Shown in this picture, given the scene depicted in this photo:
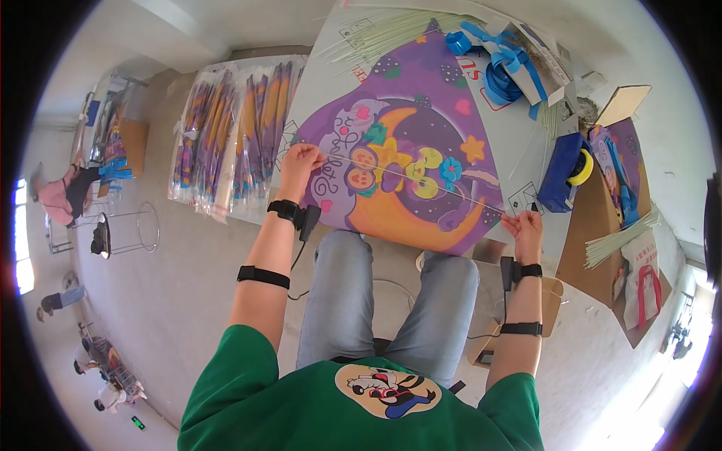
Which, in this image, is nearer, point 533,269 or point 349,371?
point 349,371

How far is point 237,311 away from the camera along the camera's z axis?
298 mm

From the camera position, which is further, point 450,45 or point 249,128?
point 249,128

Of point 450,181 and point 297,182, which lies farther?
point 450,181

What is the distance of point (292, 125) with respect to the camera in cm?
48.2

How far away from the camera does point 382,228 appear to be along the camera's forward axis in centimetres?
49.5

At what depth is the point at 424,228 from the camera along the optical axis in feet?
1.603

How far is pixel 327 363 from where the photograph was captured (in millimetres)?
339

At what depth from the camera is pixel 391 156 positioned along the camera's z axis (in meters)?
0.476

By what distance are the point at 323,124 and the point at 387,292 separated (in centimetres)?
74.5

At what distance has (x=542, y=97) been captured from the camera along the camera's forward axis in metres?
0.384

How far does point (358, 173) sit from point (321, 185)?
0.279 feet

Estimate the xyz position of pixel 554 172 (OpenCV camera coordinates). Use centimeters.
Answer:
(44.0, -14.0, 40.6)

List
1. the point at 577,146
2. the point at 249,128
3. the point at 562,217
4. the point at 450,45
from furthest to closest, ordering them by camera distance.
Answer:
the point at 249,128
the point at 562,217
the point at 450,45
the point at 577,146

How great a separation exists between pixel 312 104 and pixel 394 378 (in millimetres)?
570

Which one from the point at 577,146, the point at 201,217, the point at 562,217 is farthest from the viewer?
the point at 201,217

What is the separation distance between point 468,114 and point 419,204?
244 millimetres

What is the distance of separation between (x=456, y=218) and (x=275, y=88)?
85.9 centimetres

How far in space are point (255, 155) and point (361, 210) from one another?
1.941 ft

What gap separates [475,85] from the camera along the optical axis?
0.433m

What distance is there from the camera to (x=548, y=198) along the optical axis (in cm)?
41.2

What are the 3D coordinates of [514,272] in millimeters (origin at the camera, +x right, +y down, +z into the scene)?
(285, 80, 385)

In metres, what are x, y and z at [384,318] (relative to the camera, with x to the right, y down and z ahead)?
(0.071, 0.407, 1.017)
